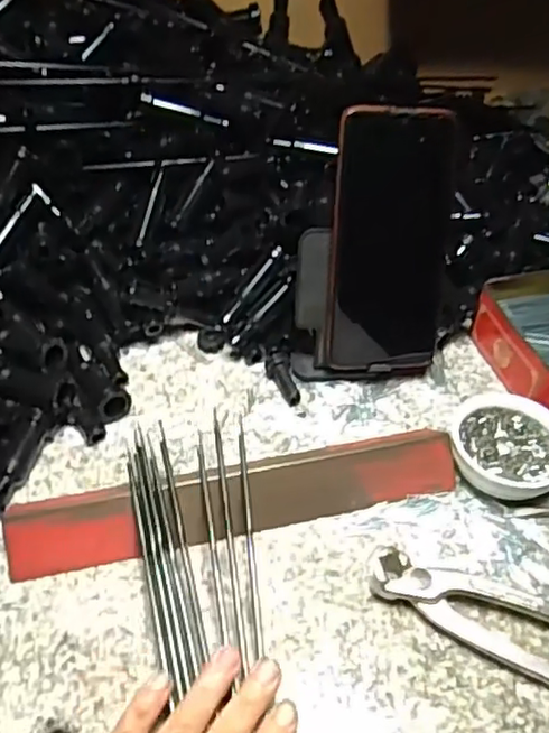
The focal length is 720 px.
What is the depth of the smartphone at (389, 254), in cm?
46.4
